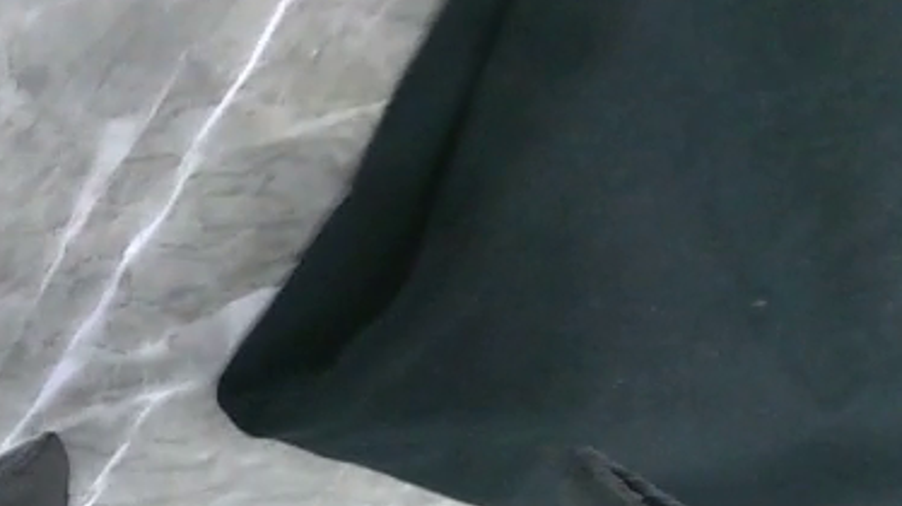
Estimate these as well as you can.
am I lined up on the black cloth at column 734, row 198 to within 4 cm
No.

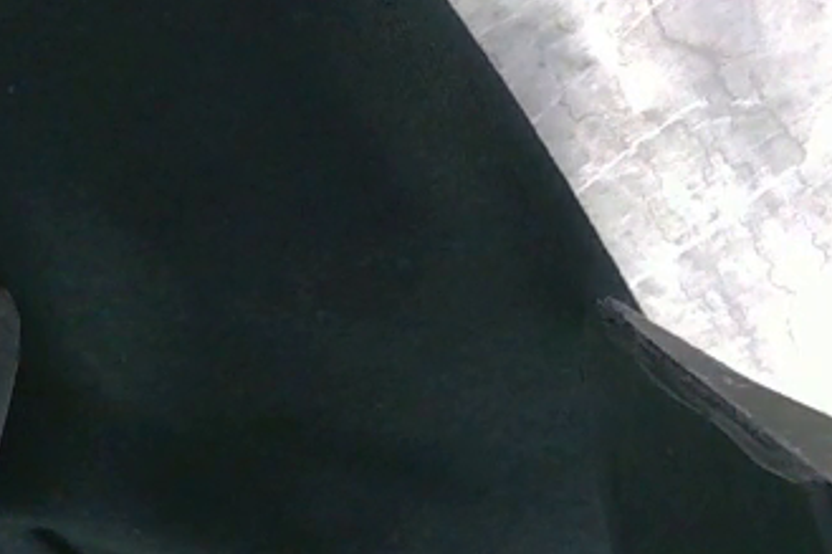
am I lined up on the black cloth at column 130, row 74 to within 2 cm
No.

